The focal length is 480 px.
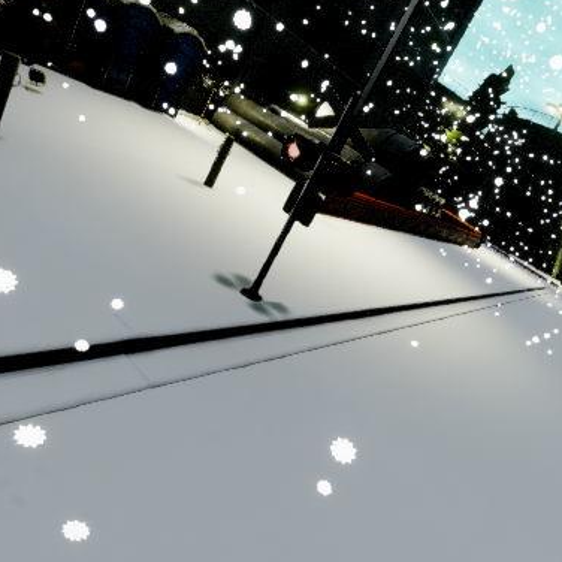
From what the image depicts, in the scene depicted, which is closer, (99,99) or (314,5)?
(99,99)

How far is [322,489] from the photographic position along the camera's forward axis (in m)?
3.36

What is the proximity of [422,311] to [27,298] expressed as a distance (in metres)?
8.37

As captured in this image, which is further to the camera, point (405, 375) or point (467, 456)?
point (405, 375)

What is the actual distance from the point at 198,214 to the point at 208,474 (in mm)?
5452

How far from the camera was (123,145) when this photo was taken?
423 inches

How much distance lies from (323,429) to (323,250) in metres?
5.94

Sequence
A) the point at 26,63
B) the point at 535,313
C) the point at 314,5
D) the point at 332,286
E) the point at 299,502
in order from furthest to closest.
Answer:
the point at 314,5, the point at 535,313, the point at 26,63, the point at 332,286, the point at 299,502

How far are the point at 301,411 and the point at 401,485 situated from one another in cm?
123

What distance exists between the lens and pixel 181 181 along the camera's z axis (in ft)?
32.2

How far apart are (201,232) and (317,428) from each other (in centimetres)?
393

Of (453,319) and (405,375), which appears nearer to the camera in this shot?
(405,375)

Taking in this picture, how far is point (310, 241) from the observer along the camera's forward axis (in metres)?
10.6

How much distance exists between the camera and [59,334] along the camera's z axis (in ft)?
12.9

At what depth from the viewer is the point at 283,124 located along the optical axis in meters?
19.4

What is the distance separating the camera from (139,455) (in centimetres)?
364

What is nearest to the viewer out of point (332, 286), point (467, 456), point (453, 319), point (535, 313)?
point (467, 456)

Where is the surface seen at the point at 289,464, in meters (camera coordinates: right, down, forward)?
(0.09, 1.60, 4.26)

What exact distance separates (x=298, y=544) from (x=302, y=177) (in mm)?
15588

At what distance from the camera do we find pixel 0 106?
690cm

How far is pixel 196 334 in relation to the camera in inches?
199

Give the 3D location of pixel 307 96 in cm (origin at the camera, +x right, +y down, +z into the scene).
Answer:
(145, -964, 2466)

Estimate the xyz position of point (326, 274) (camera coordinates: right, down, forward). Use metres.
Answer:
(0.89, -0.14, 8.96)
